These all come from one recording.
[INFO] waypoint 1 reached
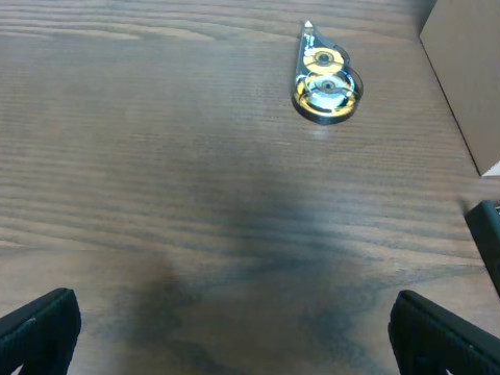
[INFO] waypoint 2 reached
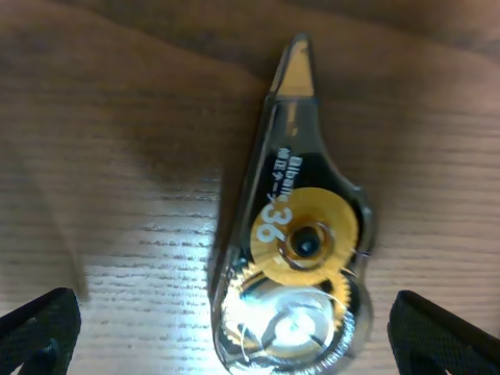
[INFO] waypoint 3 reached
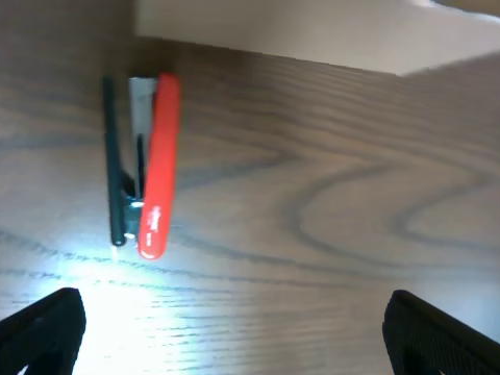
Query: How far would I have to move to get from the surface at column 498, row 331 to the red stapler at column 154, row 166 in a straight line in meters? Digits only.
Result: 0.359
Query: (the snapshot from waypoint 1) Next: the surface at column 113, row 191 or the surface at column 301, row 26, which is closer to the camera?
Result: surface at column 113, row 191
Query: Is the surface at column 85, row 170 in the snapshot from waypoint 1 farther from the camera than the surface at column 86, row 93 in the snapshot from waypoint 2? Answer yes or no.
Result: yes
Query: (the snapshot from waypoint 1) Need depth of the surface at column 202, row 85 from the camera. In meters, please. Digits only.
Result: 0.248
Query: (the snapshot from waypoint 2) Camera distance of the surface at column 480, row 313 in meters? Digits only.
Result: 0.126
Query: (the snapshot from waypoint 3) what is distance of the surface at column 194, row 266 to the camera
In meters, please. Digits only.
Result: 0.217
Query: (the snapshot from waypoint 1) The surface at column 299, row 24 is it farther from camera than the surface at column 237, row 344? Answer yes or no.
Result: yes
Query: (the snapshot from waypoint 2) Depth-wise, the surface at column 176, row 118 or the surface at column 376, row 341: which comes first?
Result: surface at column 176, row 118
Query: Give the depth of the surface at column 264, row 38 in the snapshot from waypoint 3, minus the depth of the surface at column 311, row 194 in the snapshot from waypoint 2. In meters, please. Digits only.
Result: 0.109
